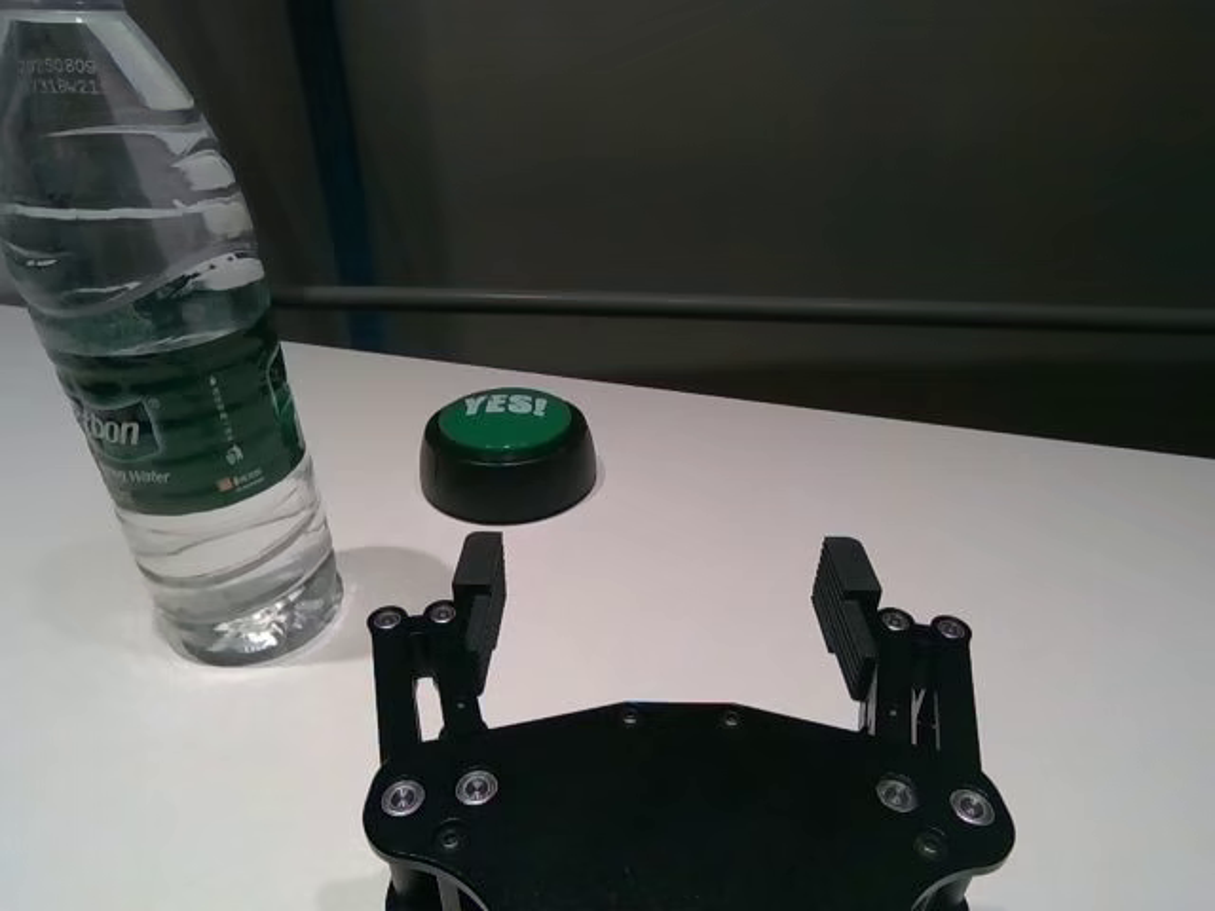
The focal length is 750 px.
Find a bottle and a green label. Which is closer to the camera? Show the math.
Bottle: at (128, 241), depth ≈ 20.1 cm
Green label: at (192, 427), depth ≈ 22.8 cm
Comparison: 20.1 < 22.8
Closer: bottle
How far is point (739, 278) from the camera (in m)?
0.89
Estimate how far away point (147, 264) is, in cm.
20.6
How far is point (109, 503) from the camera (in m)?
0.38
